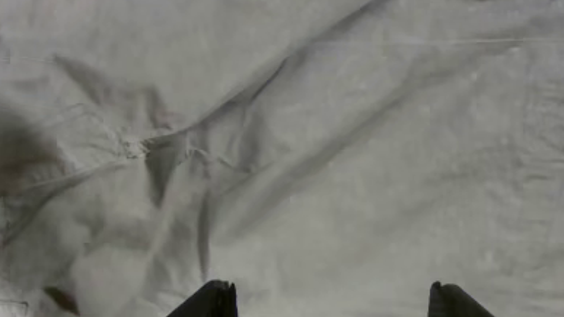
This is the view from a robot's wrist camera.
Question: depth from camera for the spot at pixel <504, 269>
I need it in centimetres. Digits only.
Answer: 24.3

Question: I want to know how far the spot at pixel <300, 239> is from the camera. I need it in centimetres. Digits only.
Answer: 29.2

Question: Tell me if the spot at pixel <29, 191> is farther away than the spot at pixel <239, 165>.
Answer: yes

Question: Which of the two, the spot at pixel <10, 76> or the spot at pixel <255, 205>, is further from the camera?
Answer: spot at pixel <10, 76>

Question: Find the distance between the spot at pixel <367, 53> and the camera. I need it in centimetres. Digits only.
Answer: 24.2

